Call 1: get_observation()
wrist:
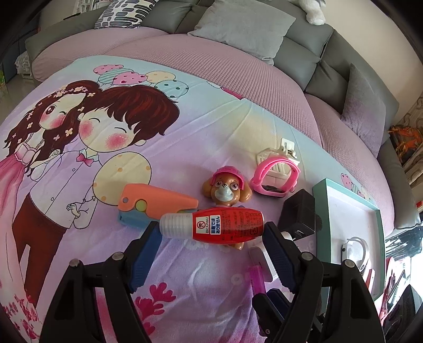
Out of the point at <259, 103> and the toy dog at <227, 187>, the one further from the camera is the point at <259, 103>.
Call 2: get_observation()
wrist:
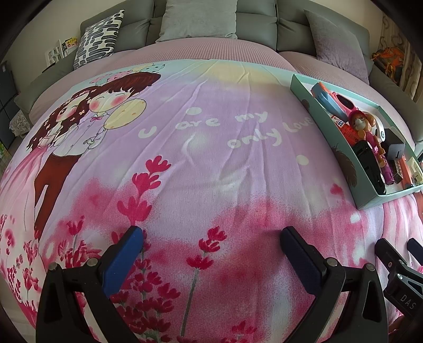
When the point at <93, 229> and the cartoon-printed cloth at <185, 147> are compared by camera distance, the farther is the cartoon-printed cloth at <185, 147>.
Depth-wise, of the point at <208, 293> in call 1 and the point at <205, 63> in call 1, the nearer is the point at <208, 293> in call 1.
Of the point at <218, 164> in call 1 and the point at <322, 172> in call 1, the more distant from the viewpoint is the point at <322, 172> in call 1.
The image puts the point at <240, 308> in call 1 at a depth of 12.3 cm.
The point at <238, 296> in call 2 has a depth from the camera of 7.9 cm.
